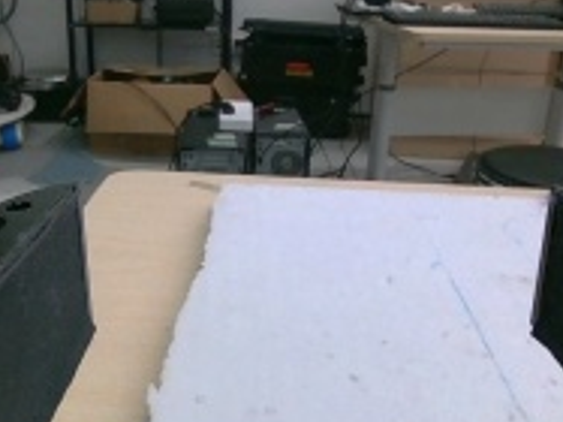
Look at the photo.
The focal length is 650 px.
Relative to the camera, is the spot at pixel (525,387) nearer than the spot at pixel (344,70)? (Y/N) -> Y
How far back from the lens is the mat @ (365,333)? Reply in plain English. -> 0.29 m.
Give me the range from the camera to the spot at pixel (260,31). Reply in plain English. -> Depth: 2.71 m.
Let me check the distance from the spot at pixel (260,31) to the spot at pixel (293,67). Reply in plain English. -> roughly 0.20 m
Who's closer to the camera, the spot at pixel (450,251) or the spot at pixel (236,119)? Reply in plain English. -> The spot at pixel (450,251).
The spot at pixel (293,67) closer than the spot at pixel (404,107)? (Y/N) -> N
For the log: distance between the mat @ (365,333) and the spot at pixel (450,251)? Reply in plain English. -> Straight line: 0.11 m.
